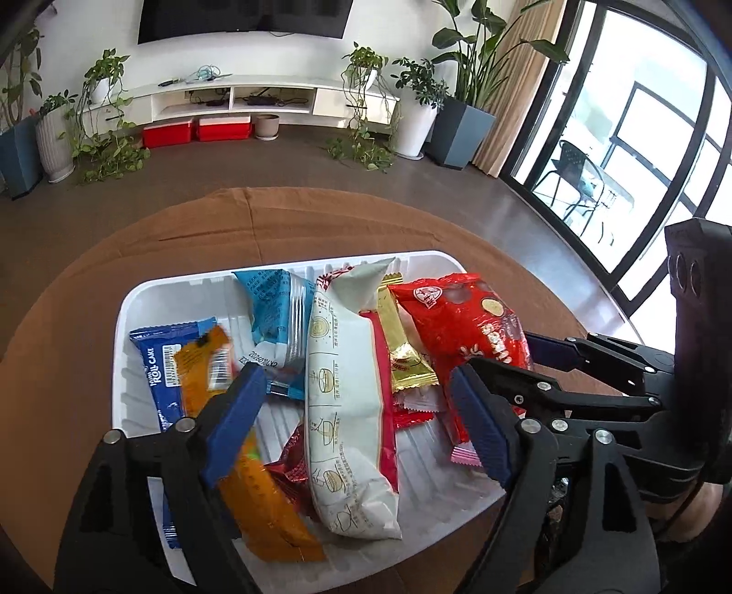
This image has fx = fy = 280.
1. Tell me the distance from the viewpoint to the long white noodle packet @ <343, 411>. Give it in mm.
108 millimetres
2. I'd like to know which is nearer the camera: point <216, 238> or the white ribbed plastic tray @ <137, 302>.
The white ribbed plastic tray @ <137, 302>
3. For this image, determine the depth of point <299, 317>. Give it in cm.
14.3 centimetres
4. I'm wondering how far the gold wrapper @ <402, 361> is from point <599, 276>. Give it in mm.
2336 millimetres
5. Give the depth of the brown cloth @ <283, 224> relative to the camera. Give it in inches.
10.2 inches
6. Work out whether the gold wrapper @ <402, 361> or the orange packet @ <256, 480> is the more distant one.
The gold wrapper
